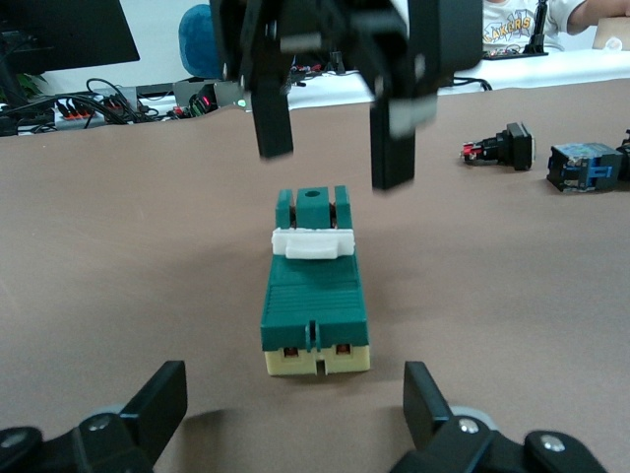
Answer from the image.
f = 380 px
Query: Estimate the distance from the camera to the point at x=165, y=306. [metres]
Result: Roughly 0.213 m from the viewpoint.
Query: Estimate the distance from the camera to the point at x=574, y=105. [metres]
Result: Roughly 0.560 m from the viewpoint.
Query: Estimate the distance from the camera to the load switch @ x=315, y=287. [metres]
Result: Roughly 0.168 m from the viewpoint.
